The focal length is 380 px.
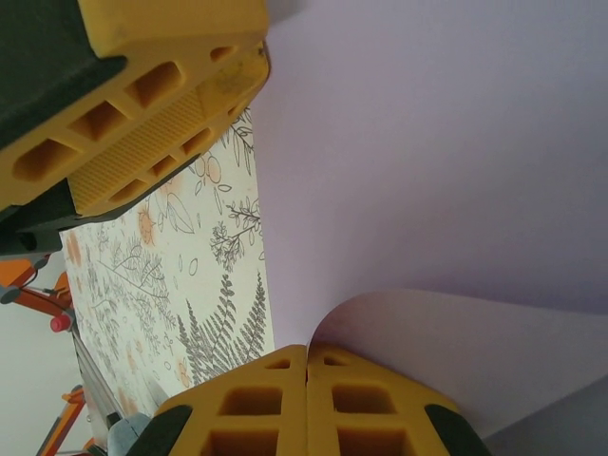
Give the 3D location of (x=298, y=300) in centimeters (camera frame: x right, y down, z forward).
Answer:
(-0.2, 2.1, 10.7)

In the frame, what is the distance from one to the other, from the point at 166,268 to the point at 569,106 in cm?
17.5

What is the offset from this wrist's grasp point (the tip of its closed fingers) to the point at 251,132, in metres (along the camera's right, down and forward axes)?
(-0.016, -0.062, 0.015)

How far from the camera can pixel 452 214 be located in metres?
0.067

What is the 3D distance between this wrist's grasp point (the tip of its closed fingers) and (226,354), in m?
0.069

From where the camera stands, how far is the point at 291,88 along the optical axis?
93mm

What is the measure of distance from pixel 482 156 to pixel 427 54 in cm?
2.0

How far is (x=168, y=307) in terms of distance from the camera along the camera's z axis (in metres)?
0.195

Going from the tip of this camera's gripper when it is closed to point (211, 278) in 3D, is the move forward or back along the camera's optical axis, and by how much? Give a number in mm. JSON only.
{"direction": "forward", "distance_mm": 56}

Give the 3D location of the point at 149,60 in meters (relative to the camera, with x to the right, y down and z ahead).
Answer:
(-0.024, -0.026, 0.058)

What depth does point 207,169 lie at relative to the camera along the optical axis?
134mm

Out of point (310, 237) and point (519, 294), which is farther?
point (310, 237)

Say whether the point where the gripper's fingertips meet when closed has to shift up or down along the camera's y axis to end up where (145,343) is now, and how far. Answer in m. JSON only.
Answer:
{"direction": "down", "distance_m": 0.042}

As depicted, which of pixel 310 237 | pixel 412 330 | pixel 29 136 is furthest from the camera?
pixel 310 237

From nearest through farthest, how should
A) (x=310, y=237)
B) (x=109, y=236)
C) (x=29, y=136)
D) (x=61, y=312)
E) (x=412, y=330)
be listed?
(x=29, y=136) → (x=412, y=330) → (x=310, y=237) → (x=109, y=236) → (x=61, y=312)

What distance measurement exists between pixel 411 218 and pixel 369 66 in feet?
0.103

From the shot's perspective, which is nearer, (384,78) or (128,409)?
(384,78)

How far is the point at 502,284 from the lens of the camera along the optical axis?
0.207 ft

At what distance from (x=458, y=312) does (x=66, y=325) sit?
0.623 metres

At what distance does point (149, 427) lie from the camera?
58 millimetres

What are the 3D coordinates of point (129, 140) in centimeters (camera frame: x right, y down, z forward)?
(-4.5, -2.2, 9.5)

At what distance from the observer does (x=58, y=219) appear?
0.095 meters

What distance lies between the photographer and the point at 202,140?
110mm

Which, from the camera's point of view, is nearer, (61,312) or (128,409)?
(128,409)

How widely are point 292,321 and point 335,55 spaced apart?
0.073 meters

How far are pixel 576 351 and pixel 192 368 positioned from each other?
0.557 feet

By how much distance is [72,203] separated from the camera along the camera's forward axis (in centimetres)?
9.4
